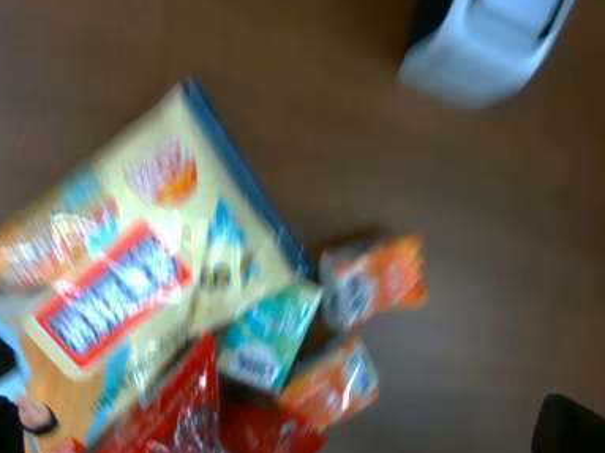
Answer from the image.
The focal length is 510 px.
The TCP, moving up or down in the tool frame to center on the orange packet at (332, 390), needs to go 0.179 m down.
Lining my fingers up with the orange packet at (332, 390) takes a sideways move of 0.038 m right.
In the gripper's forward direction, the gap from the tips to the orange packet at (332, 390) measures 0.207 m.
